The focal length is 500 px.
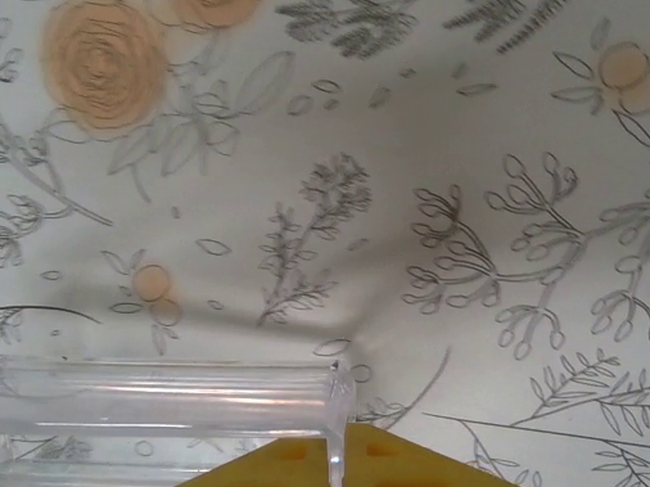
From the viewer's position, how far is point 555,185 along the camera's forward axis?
12.4 centimetres

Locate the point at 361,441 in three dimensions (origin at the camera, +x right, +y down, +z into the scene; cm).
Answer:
(0.6, 3.3, 8.2)

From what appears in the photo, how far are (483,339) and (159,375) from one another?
3.80 inches

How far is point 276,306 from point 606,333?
0.292 feet

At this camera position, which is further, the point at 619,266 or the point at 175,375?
the point at 175,375

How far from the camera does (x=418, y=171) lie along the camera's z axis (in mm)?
131

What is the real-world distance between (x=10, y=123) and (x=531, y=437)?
179mm

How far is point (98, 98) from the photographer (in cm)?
14.6

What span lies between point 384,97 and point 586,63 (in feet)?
0.158

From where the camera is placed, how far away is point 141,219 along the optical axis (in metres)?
0.150

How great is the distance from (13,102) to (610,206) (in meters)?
0.170

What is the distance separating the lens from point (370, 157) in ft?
0.435

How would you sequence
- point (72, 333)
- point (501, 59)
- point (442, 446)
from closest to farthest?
point (501, 59)
point (442, 446)
point (72, 333)

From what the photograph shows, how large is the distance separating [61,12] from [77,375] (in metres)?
0.107

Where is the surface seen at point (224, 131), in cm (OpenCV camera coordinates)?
(-2.8, -3.1, 14.0)

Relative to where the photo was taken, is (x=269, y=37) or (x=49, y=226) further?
(x=49, y=226)

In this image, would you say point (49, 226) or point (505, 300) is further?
point (49, 226)

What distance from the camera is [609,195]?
122 mm

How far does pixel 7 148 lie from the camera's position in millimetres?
155

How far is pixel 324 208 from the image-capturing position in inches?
5.42

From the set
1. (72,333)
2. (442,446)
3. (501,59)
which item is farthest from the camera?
(72,333)

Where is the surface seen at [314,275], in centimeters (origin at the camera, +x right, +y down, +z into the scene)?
(-0.3, 0.9, 14.2)

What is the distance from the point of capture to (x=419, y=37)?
4.92 inches
